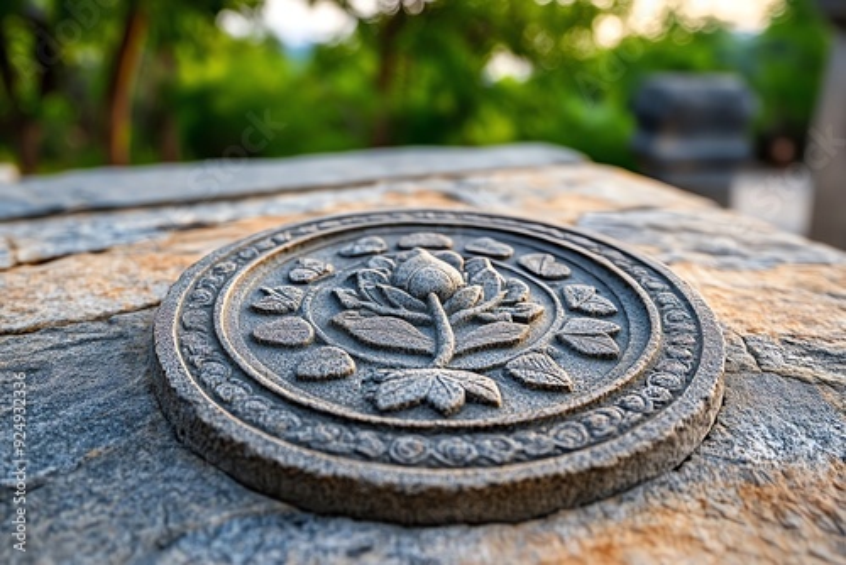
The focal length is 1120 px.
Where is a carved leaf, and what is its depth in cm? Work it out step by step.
Pixel: (435, 389)
Edges: (376, 391), (498, 389)
Size in the image = √((498 - 376)² + (391 - 389)²) = 122 px
Actual size ≈ 6.2 cm
Depth = focal length × actual size / size in the image = 1120 × 6.2 / 122 = 56.9 cm
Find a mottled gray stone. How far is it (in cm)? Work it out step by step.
Pixel: (435, 367)
Edges: (156, 352), (719, 378)
Size in the image = √((719 - 156)² + (378 - 352)²) = 564 px
Actual size ≈ 29.8 cm
Depth = focal length × actual size / size in the image = 1120 × 29.8 / 564 = 59.2 cm
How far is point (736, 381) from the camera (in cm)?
62.5
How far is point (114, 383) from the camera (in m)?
0.615
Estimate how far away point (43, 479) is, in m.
0.548
